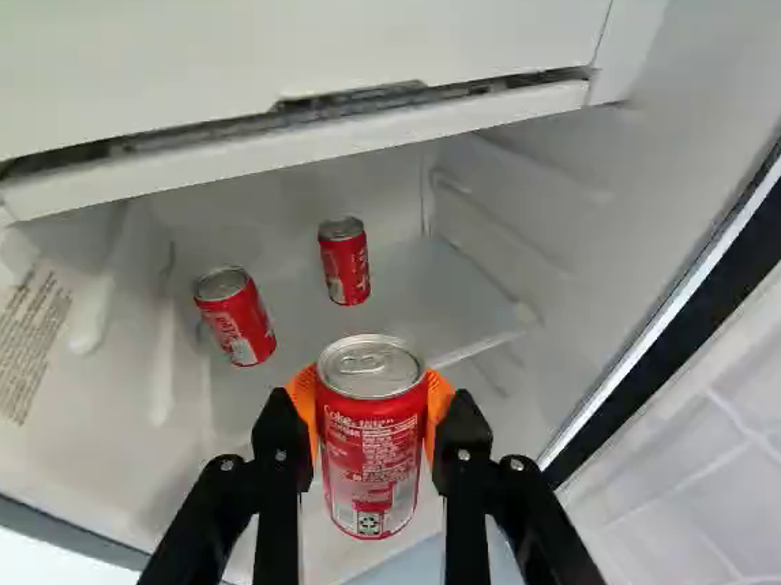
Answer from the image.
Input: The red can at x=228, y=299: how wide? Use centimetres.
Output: I'd put it at 5.3 centimetres.
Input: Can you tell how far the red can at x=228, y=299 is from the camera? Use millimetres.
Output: Roughly 304 millimetres.
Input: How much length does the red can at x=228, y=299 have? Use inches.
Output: Roughly 4.2 inches at its longest.
